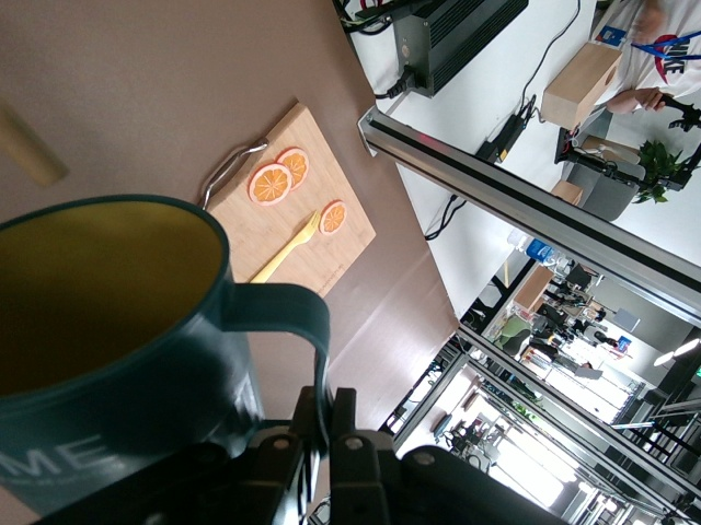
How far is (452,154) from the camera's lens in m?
0.54

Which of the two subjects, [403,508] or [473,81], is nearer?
[403,508]

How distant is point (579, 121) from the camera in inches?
43.79

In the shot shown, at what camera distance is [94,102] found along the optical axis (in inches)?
13.55

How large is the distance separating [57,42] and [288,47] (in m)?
0.22

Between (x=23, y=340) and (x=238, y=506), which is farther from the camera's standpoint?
(x=23, y=340)

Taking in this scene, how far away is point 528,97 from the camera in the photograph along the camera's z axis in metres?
1.01

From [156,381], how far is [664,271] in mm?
465

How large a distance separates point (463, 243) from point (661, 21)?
1067 millimetres

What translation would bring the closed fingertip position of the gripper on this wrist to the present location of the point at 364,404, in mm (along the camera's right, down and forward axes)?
(42, 364, 1152)

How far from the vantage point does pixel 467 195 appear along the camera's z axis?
1.747ft

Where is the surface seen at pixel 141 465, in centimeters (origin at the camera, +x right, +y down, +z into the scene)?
(-5.2, 4.9, 10.4)

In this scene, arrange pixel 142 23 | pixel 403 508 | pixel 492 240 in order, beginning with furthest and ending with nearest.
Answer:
pixel 492 240, pixel 142 23, pixel 403 508

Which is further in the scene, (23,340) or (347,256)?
(347,256)

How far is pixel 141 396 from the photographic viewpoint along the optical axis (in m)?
0.10

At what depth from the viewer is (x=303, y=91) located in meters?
0.49

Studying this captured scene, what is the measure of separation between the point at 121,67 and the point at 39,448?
348 mm

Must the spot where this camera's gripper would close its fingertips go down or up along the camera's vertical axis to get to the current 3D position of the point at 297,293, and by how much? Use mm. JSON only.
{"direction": "up", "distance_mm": 55}

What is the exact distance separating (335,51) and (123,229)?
436 mm

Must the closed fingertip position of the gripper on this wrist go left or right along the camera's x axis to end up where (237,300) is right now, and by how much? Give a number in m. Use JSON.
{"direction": "left", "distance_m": 0.022}

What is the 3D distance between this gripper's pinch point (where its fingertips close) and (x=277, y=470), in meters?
0.06

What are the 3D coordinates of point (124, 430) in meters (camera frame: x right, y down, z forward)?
(-0.052, 0.037, 0.096)

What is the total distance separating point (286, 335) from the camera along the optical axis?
761 mm

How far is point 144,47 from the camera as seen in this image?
0.35m

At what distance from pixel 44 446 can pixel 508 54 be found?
0.95 meters

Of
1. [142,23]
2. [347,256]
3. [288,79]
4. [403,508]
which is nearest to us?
[403,508]

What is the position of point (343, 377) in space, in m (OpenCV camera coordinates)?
(-0.027, 0.281, 1.076)
